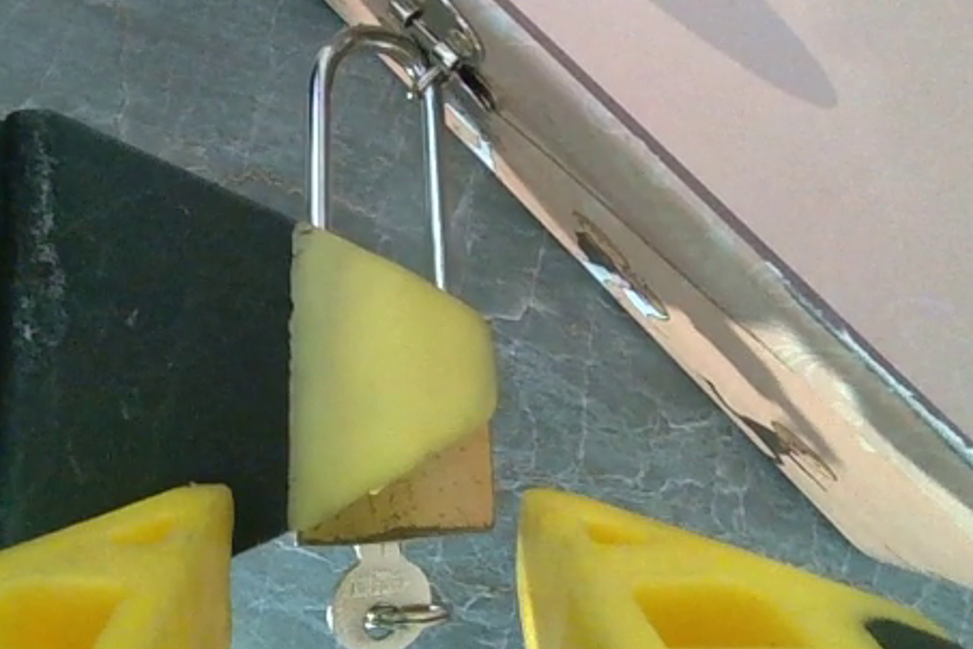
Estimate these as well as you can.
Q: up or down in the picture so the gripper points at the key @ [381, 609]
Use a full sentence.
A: The gripper, to aim squarely at the key @ [381, 609], must move in the image down.
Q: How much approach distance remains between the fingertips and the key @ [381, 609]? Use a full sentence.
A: Along where the gripper points, the separation between its tips and the key @ [381, 609] is 1.7 cm.
